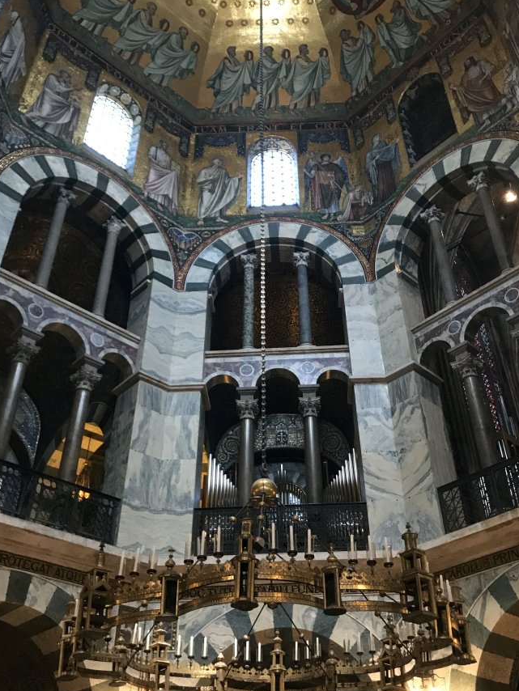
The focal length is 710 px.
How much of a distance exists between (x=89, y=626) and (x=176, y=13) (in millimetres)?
13815

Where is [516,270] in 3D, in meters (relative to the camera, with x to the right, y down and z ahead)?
(3.90, -1.14, 10.64)

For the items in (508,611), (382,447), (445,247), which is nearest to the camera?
(508,611)

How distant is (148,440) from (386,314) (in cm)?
457

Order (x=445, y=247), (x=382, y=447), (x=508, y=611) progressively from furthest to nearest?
(x=445, y=247)
(x=382, y=447)
(x=508, y=611)

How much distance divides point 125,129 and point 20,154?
10.4 feet

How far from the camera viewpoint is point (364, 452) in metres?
10.5

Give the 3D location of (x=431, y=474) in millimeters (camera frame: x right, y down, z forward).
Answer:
(2405, 1809, 9893)

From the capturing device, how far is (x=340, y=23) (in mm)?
15544

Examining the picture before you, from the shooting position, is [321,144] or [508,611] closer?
[508,611]

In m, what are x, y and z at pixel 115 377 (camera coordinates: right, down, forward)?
(-2.67, 0.59, 13.18)

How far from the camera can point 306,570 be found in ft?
17.8

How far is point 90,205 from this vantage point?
13.2 m

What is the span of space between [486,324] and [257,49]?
8107mm

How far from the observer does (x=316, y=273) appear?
14274 millimetres

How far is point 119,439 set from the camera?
10.8m

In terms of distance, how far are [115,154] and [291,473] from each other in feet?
23.7

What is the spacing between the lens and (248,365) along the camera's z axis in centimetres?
1205

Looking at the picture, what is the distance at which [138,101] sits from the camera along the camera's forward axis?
1511 cm

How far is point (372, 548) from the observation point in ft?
18.7

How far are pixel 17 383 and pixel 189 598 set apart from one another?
5.38 m

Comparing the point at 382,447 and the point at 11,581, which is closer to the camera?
the point at 11,581

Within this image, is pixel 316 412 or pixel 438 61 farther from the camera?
pixel 438 61
